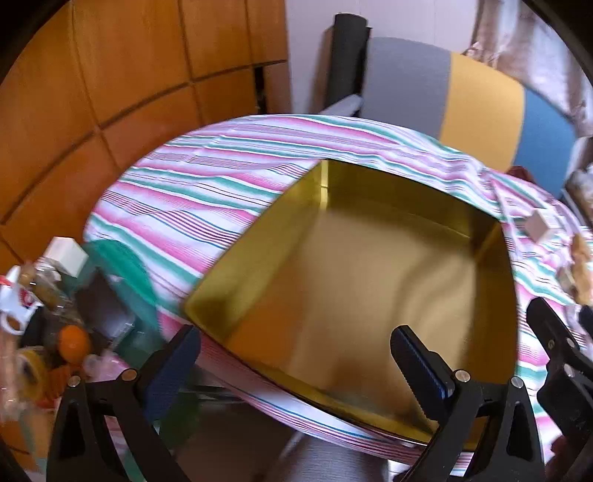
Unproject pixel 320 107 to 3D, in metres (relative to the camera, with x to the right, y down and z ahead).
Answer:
(0.161, -0.936, 1.174)

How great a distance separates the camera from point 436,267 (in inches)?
9.05

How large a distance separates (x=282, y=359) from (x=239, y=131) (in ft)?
1.820

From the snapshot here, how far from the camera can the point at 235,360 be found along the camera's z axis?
190 millimetres

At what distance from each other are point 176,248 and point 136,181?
311mm

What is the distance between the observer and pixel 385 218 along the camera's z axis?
0.282m

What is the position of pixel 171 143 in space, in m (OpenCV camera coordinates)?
(-0.370, -0.345, 0.542)

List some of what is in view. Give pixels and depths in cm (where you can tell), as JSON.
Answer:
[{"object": "striped tablecloth", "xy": [208, 185], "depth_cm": 35.4}, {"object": "orange", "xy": [73, 342]}, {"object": "mug", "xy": [16, 307]}, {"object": "empty gold tin box", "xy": [370, 274], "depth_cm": 23.1}]

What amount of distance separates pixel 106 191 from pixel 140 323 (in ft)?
1.529

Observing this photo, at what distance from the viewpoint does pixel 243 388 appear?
17.5cm

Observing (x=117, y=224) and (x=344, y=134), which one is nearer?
(x=117, y=224)

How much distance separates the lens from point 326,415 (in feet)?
0.514

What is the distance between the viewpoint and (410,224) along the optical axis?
0.901ft

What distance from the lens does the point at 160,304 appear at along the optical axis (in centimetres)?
22.6

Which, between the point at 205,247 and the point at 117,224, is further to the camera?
the point at 117,224

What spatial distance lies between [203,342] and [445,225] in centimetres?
33.4

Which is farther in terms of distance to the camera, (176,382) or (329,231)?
(329,231)

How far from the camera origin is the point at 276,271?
9.55 inches
